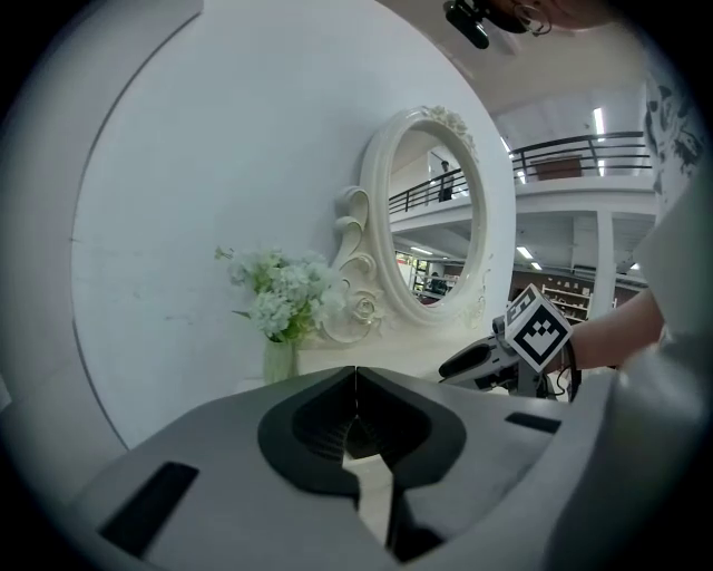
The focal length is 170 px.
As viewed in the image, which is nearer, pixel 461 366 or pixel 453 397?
pixel 453 397

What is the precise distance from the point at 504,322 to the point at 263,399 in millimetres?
283

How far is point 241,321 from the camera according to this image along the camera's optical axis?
293 millimetres

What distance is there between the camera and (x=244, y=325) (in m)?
0.296

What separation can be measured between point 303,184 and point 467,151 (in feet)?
1.917

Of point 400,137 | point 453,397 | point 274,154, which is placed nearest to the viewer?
point 453,397

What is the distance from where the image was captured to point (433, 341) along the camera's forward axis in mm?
468

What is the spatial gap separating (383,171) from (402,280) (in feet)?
0.785

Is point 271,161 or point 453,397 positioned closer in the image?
point 453,397

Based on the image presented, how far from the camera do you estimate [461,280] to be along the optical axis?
0.553 metres

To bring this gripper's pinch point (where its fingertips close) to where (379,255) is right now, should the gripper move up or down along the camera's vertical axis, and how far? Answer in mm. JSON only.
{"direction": "up", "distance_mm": 113}

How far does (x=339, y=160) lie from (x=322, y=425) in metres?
0.434

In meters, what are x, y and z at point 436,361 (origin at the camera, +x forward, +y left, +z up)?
(0.335, -0.179, -0.170)

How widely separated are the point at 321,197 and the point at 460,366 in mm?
415

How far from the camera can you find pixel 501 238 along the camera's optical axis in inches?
25.60

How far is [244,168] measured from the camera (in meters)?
0.252

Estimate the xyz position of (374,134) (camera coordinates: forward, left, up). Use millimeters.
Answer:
(343, -49, 385)

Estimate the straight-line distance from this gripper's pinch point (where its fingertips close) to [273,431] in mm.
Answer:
76

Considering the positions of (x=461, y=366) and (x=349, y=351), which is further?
(x=349, y=351)

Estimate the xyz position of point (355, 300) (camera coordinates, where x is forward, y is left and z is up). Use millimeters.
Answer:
(324, 0, -29)

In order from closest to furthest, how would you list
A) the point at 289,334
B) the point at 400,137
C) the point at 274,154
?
the point at 289,334 < the point at 274,154 < the point at 400,137

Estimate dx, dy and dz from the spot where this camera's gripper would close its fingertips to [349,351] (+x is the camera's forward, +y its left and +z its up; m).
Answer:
(0.231, 0.022, -0.087)

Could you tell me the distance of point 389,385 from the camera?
0.253 ft

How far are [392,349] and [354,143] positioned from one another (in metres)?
0.501

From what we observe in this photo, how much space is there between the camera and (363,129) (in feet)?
1.087

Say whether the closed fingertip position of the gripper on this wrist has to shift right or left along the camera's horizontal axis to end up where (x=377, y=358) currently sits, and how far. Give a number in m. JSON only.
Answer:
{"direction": "right", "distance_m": 0.036}

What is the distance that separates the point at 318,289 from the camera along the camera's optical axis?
0.203 meters
